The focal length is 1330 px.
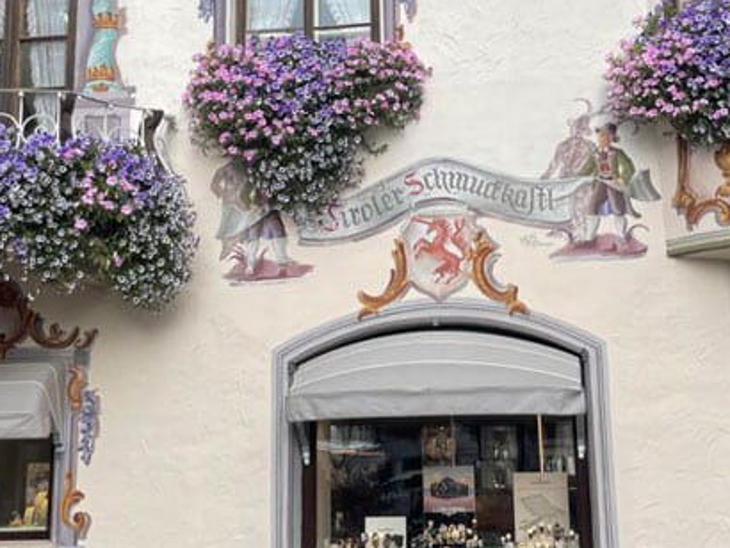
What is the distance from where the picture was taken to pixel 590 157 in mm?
9499

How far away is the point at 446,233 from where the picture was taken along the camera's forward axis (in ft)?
31.3

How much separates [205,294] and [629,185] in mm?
3175

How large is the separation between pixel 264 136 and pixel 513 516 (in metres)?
3.22

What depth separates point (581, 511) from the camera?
30.6 ft

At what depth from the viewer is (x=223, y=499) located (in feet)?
31.6

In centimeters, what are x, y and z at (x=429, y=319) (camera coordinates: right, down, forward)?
(46, 31, 946)

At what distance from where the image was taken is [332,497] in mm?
9735

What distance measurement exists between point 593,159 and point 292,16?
8.54 feet

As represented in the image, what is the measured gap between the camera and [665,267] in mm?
9284

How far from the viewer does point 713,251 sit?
906 cm

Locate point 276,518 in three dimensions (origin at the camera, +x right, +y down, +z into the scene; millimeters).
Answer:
(-607, 1687, 9507)

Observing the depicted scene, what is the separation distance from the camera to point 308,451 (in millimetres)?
9690

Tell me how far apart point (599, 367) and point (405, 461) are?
5.12 feet

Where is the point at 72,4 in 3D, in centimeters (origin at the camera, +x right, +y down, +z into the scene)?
(-234, -215, 1052)

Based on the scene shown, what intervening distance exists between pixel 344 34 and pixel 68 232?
2654mm

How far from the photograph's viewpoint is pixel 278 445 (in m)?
9.60

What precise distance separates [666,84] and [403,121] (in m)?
1.94
